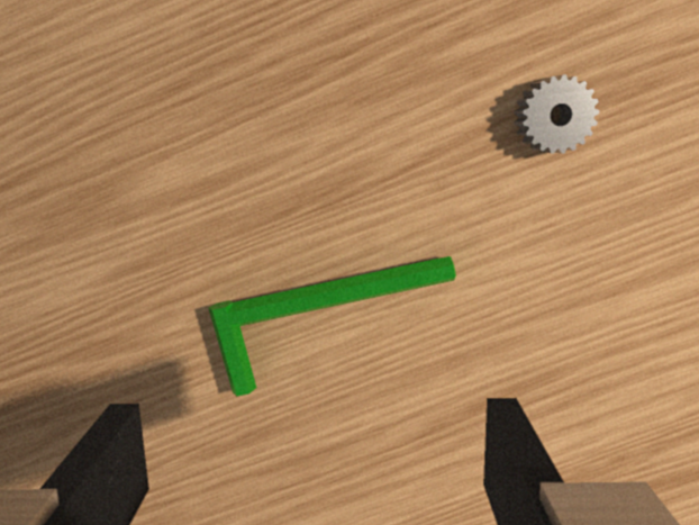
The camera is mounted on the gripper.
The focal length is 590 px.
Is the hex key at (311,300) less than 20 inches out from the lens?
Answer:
Yes.
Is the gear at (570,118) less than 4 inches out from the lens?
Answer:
No.
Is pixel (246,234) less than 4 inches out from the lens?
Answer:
No.
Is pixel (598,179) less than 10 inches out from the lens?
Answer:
Yes.
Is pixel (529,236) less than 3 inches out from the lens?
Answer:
No.
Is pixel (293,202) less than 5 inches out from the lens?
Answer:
No.
